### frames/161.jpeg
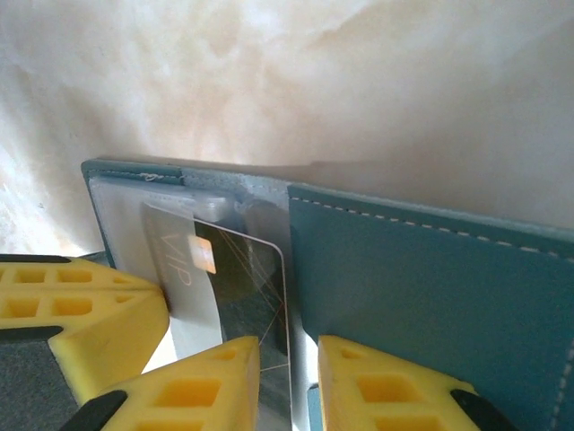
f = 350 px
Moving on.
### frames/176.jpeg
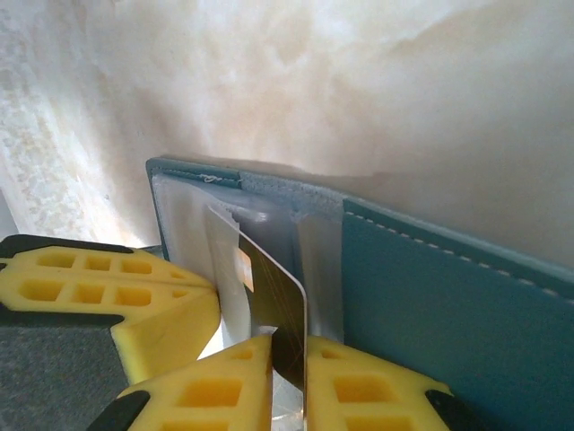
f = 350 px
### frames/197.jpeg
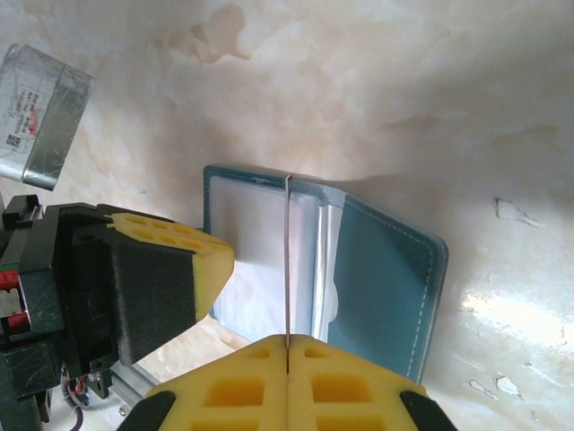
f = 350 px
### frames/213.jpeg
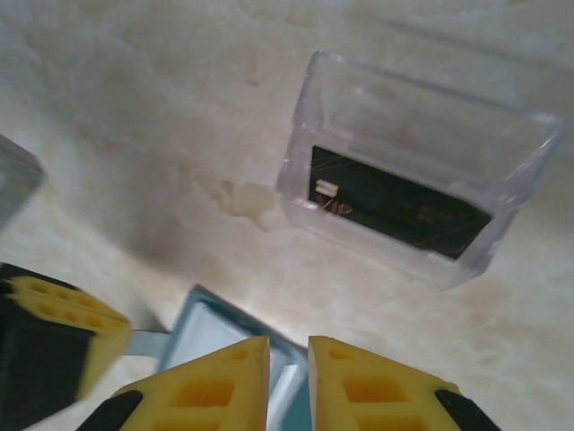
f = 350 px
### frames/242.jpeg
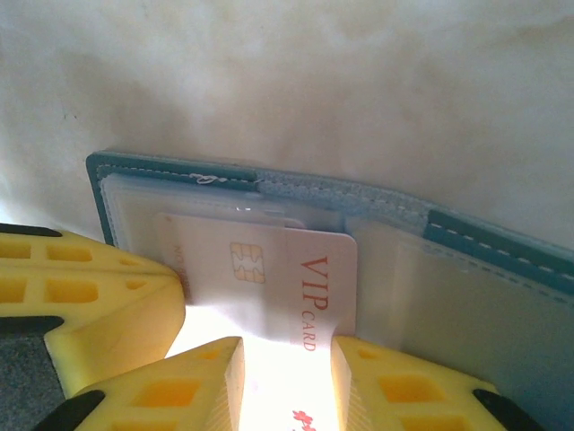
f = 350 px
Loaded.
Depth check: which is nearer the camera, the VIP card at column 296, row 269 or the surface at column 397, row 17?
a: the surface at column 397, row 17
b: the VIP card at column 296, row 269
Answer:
a
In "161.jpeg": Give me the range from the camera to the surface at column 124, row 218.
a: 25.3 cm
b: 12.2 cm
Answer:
b
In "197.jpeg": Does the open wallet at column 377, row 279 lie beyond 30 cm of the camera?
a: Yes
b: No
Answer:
b
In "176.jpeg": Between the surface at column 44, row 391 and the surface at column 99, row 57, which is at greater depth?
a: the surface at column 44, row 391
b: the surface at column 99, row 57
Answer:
b
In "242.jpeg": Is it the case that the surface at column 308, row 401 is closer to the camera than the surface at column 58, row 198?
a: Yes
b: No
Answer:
a
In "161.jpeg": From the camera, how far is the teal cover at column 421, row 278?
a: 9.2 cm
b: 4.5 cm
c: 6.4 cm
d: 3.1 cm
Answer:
c
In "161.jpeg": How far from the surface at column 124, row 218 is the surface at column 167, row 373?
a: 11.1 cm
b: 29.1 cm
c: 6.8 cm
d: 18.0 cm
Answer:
c
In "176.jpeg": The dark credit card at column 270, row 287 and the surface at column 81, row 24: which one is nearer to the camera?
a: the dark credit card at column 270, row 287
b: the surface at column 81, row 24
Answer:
a
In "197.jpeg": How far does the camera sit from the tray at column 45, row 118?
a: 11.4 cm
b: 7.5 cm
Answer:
a
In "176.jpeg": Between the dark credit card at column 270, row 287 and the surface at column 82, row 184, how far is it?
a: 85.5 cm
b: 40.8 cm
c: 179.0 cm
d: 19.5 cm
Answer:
d
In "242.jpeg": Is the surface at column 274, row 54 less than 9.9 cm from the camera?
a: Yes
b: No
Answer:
a
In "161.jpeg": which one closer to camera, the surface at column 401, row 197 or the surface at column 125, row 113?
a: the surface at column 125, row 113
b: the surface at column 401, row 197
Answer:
b
